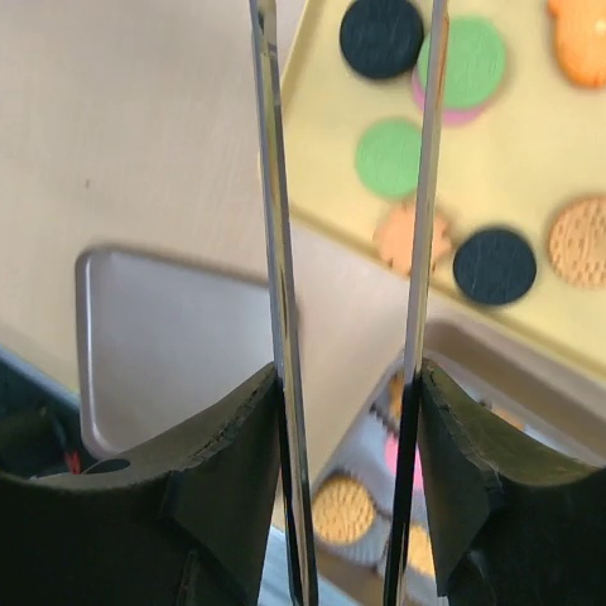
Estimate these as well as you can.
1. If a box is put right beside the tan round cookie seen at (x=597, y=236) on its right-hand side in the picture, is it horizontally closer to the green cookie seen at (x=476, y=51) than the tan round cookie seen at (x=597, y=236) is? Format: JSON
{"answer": "no"}
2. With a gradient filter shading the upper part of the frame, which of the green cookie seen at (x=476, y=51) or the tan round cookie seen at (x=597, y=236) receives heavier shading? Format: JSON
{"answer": "the green cookie"}
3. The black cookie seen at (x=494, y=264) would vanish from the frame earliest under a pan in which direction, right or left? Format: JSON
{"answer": "left"}
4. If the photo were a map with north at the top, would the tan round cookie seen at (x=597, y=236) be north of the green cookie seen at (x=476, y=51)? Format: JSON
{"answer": "no"}
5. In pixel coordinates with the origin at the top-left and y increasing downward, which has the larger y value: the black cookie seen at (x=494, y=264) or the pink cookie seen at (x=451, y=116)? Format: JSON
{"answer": "the black cookie"}
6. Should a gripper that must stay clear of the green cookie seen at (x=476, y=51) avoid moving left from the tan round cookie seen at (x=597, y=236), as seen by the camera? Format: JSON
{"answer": "yes"}
